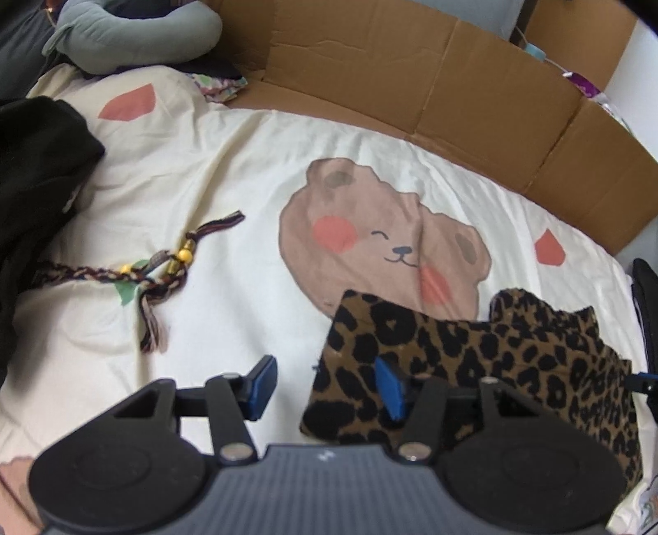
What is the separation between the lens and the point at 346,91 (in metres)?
0.42

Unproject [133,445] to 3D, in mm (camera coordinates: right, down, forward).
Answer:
(-45, 36, 52)

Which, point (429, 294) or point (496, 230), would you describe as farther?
point (496, 230)

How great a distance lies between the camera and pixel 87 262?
0.18 m

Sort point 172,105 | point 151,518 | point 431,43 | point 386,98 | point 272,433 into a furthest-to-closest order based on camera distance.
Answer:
point 386,98 > point 431,43 > point 172,105 > point 272,433 > point 151,518

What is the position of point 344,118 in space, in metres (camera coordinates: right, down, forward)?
(0.027, -0.267, 0.414)

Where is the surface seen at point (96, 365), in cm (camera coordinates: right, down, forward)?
(-15.3, 4.9, 15.2)

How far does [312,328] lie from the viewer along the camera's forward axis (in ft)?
0.67

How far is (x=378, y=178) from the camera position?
30.3cm

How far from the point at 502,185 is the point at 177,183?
0.46m

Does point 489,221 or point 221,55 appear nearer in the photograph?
point 489,221

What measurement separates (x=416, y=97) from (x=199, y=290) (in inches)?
16.37

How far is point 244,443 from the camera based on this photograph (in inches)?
2.42

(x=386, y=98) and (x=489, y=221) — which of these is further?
(x=386, y=98)

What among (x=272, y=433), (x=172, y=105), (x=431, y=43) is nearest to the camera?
(x=272, y=433)

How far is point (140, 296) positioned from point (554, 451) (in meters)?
0.23

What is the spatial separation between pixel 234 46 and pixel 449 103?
386 millimetres

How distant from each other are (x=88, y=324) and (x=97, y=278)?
3.8 centimetres

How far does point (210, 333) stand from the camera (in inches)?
7.39

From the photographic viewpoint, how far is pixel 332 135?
0.33 metres

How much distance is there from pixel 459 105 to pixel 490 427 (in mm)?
460

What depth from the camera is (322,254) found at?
23.6cm

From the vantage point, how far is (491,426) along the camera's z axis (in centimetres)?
6.1
